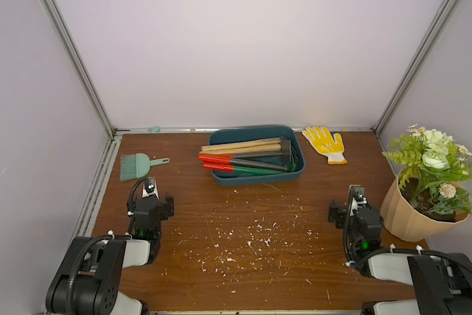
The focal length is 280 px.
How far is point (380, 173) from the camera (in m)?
1.085
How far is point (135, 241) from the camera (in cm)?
63.4
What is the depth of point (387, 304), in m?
0.611
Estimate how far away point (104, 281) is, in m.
0.455
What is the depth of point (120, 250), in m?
0.495
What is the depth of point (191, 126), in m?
1.288
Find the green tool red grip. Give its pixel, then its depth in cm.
(213, 167), 99.5 cm
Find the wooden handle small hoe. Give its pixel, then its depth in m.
(284, 145), 1.135 m
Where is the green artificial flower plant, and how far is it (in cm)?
(434, 174), 74.4 cm
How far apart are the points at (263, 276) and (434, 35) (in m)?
0.931
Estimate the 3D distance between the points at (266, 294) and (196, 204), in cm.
37.5
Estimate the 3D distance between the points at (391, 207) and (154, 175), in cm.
83.5
